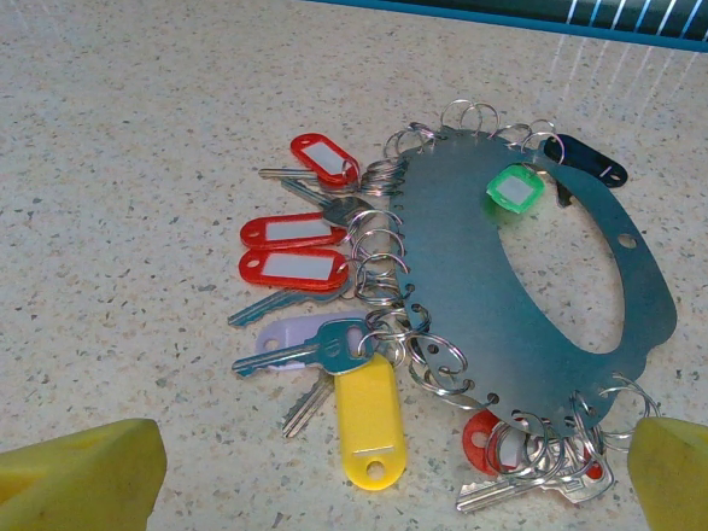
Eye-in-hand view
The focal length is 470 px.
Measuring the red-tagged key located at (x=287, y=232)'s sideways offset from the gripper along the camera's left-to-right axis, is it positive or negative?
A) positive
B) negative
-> B
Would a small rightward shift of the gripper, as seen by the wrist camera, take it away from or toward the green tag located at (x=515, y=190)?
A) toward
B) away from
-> A
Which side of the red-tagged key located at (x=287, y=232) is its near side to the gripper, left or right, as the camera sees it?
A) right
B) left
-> A
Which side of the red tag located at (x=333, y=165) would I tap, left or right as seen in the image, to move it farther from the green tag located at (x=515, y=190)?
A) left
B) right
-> B
